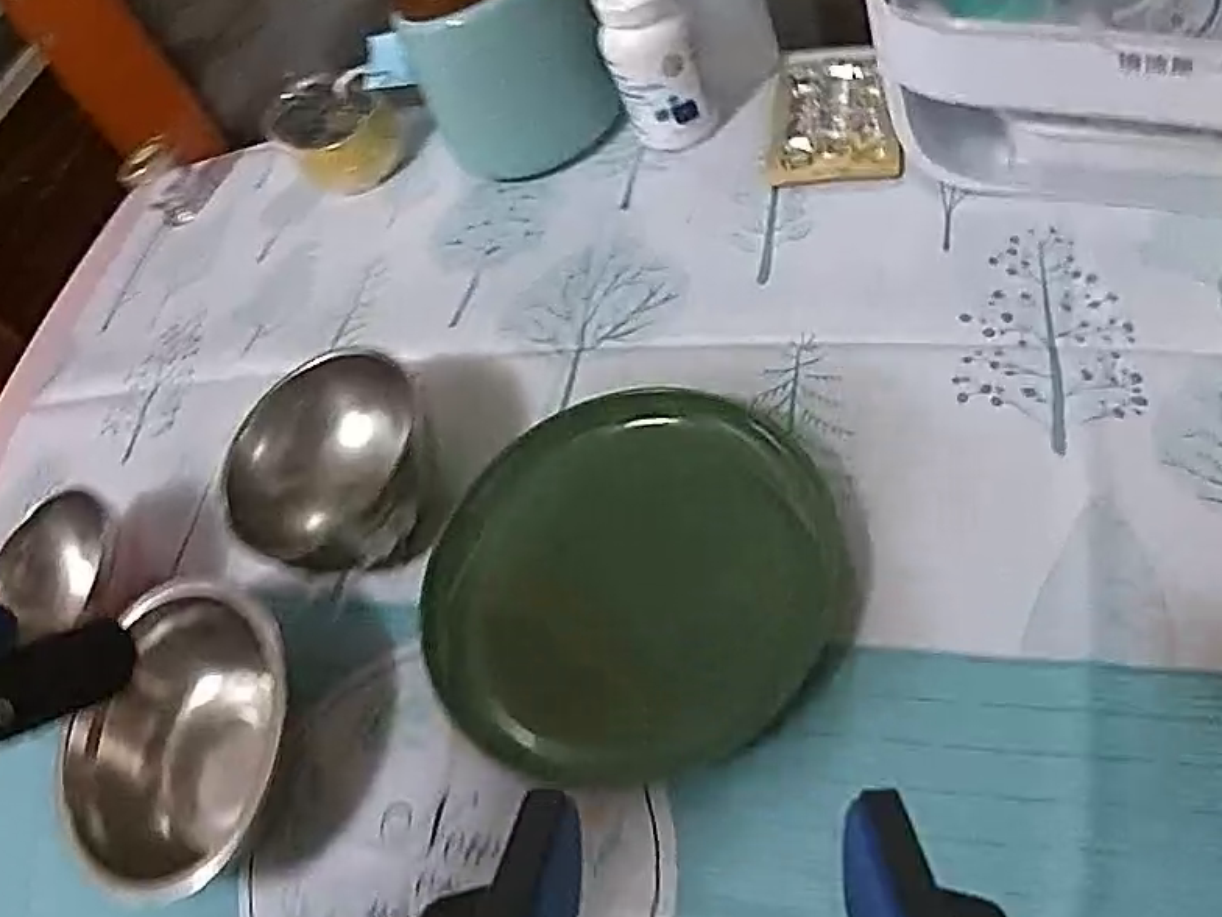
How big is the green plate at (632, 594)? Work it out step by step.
Actual size ≈ 17.0 cm
Opposite edges: (509, 764), (757, 418)
Apparent size = √((757 − 509)² + (764 − 418)²) = 426 px
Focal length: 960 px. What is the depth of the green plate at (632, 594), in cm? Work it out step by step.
Distance from the camera = focal length × actual size / apparent size = 960 × 17.0 / 426 = 38.3 cm
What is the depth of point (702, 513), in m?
0.387
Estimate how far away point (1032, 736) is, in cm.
32.1
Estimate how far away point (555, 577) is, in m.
0.395
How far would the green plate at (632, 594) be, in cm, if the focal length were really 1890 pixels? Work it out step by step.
Distance from the camera = focal length × actual size / apparent size = 1890 × 17.0 / 426 = 75.4 cm
